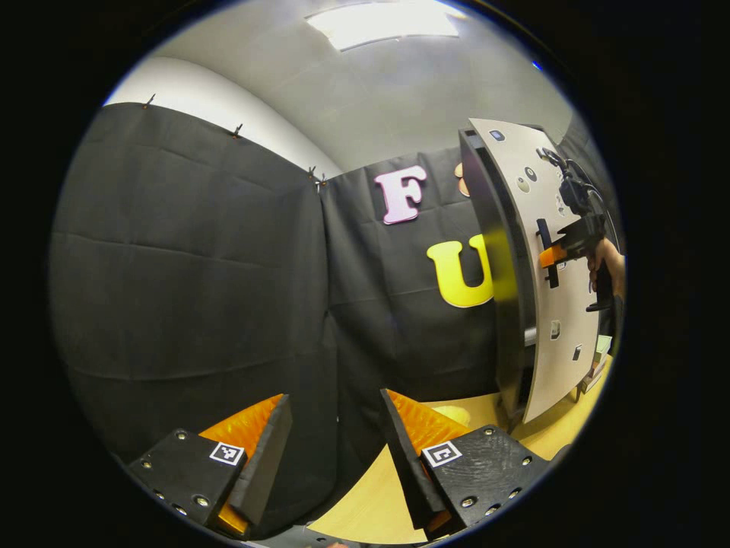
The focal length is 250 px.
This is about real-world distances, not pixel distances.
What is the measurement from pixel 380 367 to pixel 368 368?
0.07 m

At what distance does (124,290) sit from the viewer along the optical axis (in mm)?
384

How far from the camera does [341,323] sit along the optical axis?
3.942 ft

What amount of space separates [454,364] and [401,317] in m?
0.35

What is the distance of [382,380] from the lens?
1.07m

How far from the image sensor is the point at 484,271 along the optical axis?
3.141 feet

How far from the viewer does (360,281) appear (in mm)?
1190

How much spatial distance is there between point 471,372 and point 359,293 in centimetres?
68.8

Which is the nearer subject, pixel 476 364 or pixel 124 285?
pixel 124 285

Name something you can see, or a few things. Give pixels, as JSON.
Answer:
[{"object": "wooden table", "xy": [374, 501]}, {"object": "handle", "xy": [544, 228]}]

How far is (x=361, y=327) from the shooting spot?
1.16 metres

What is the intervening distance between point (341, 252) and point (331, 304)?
31.2 cm

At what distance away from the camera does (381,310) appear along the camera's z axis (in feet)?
3.72

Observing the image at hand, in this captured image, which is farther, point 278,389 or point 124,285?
point 278,389

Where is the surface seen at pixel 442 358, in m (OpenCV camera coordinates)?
(0.351, 0.411, 0.966)

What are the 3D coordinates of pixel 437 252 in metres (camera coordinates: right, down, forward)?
(0.330, -0.110, 1.056)

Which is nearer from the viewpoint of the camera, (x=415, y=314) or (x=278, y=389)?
(x=278, y=389)

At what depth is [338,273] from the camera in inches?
48.48
